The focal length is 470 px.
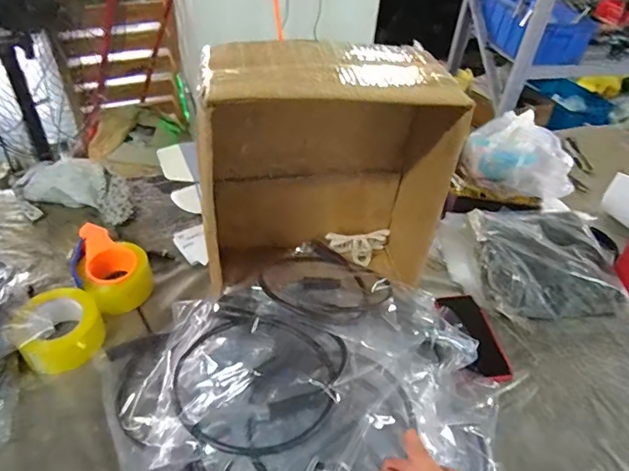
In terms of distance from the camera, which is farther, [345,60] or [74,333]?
[74,333]

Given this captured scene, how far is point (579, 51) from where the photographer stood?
242.7 cm

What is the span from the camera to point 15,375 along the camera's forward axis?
0.692 m

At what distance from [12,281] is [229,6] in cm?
107.8

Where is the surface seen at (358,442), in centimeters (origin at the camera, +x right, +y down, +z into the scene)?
(5.0, 23.4, 52.9)

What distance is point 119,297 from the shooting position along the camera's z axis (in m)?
0.781

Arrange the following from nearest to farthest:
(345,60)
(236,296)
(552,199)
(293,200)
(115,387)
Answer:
(345,60) < (115,387) < (236,296) < (293,200) < (552,199)

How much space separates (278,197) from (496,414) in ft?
1.622

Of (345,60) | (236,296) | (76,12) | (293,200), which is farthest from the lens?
(76,12)

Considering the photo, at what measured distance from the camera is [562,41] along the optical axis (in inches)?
92.04

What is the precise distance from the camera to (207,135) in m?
0.559

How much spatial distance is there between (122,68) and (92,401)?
1872 millimetres

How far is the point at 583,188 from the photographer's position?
1.194 m

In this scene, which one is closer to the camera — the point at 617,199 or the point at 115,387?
the point at 115,387

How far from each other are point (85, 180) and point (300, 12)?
2.759 feet

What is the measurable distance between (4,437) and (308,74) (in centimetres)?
61.2

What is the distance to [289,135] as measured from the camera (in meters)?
0.762

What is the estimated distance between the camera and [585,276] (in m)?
0.848

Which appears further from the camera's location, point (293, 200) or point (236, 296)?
point (293, 200)

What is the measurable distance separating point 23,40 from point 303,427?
1158mm

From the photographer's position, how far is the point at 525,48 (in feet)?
7.620

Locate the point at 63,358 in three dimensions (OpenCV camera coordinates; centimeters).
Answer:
(-37.3, 18.2, 69.5)

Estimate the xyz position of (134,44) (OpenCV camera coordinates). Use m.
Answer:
(-0.802, -0.851, 2.088)
